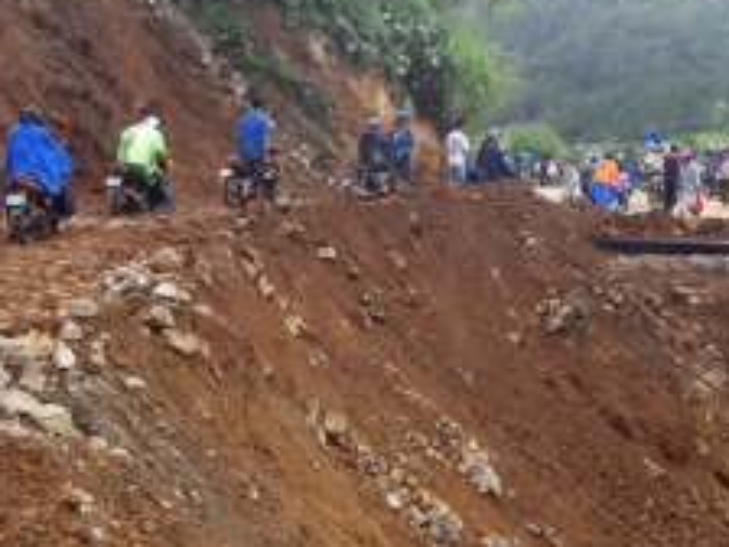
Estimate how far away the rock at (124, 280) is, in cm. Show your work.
Endpoints: (102, 285), (151, 280)
True span ~ 33.0 cm
Apparent span = sqrt((151 - 102)**2 + (285 - 280)**2) = 49 px
Focal length ~ 980 px
Depth = focal length * true span / apparent span = 980 * 33.0 / 49 = 660.0 cm
